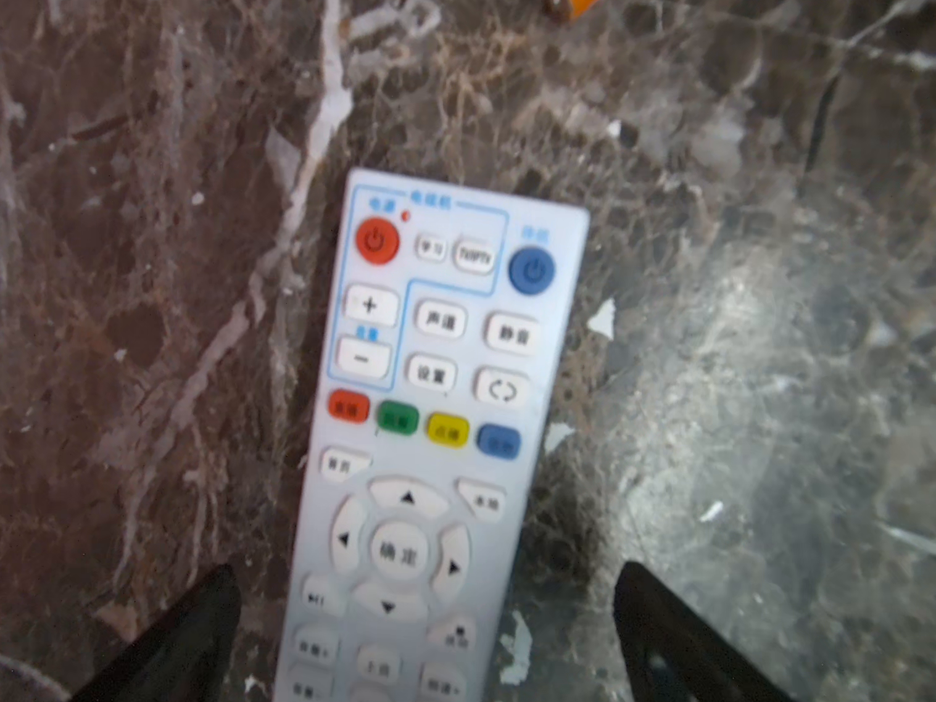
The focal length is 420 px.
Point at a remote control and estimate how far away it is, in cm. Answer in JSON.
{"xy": [421, 440], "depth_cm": 8.9}
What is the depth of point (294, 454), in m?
0.112
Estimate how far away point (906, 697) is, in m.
0.100
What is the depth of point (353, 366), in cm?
8.8
